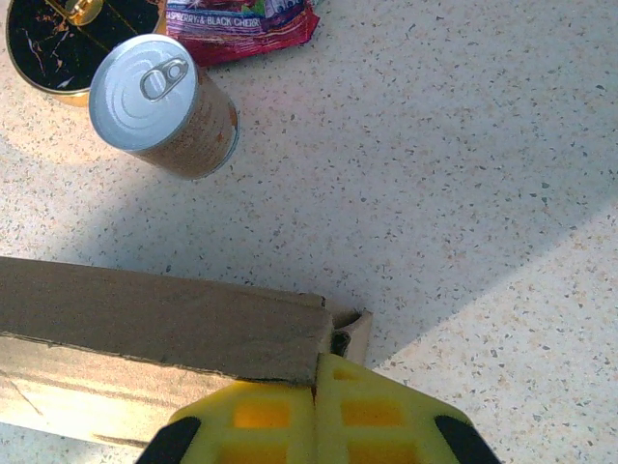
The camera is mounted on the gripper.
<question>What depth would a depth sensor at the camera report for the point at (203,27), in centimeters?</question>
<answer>Maybe 25.7 cm.</answer>
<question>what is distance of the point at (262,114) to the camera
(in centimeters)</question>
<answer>It's 27.7 cm away.</answer>
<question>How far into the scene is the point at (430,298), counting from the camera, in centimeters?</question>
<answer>23.3 cm.</answer>
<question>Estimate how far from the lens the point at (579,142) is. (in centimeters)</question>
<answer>22.7 cm, roughly.</answer>
